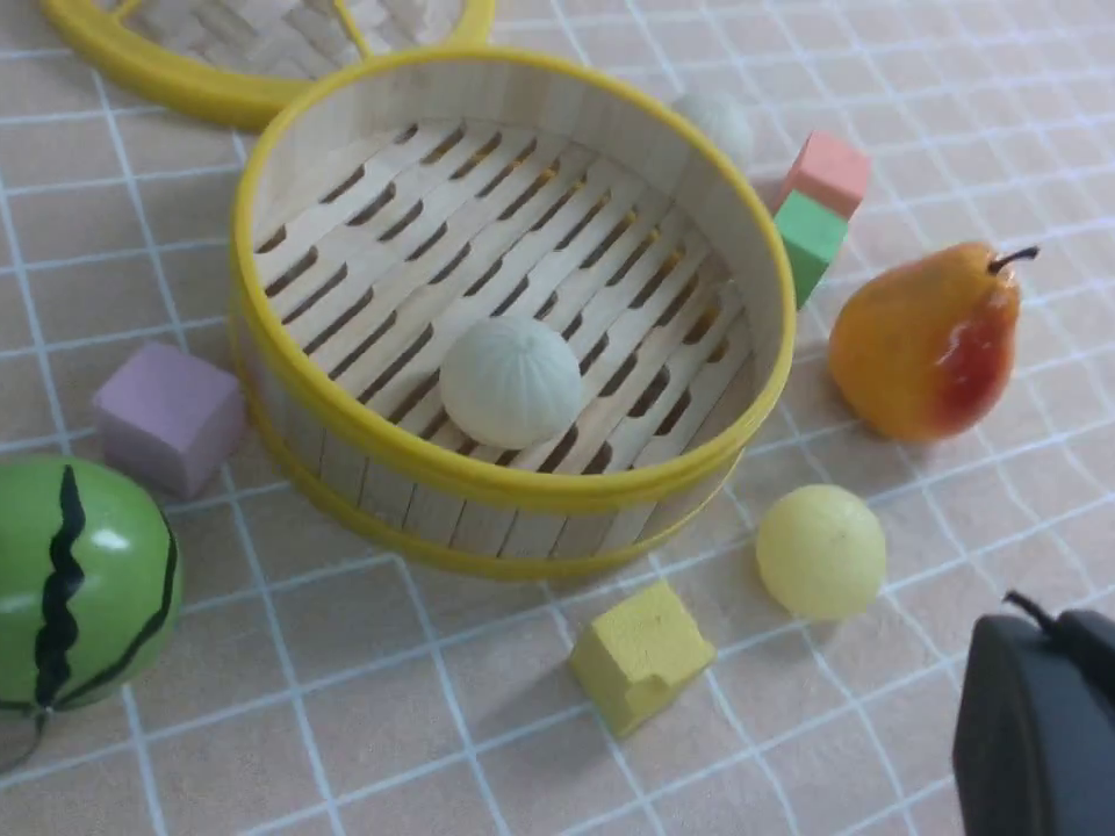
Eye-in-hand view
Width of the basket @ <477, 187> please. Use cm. Best guess: 22.4cm.
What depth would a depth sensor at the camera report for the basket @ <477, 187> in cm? 48.4cm or so.
